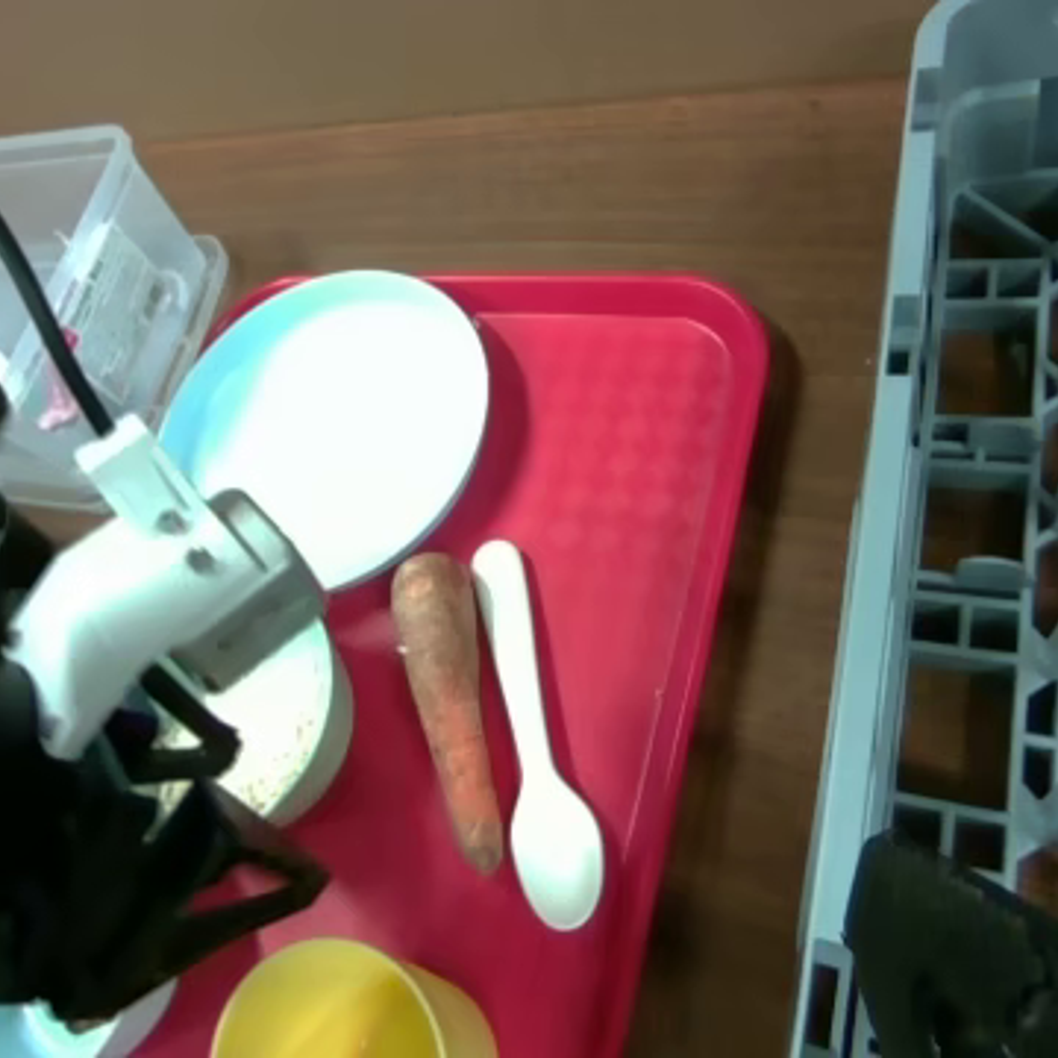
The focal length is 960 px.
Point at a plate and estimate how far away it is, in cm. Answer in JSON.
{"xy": [330, 407], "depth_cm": 49.2}
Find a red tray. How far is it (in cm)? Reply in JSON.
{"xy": [624, 354], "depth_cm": 43.6}
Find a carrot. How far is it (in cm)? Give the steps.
Location: (436, 606)
Endpoints: (423, 554), (487, 874)
Size in pixels = sqrt((487 - 423)**2 + (874 - 554)**2) = 326 px
Physical size ~ 12.7 cm
Depth = focal length * physical size / size in pixels = 960 * 12.7 / 326 = 37.4 cm
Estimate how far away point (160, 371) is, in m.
0.541
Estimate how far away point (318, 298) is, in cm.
51.1
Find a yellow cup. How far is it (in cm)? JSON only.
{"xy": [330, 1000], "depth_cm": 31.0}
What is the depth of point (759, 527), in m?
0.380
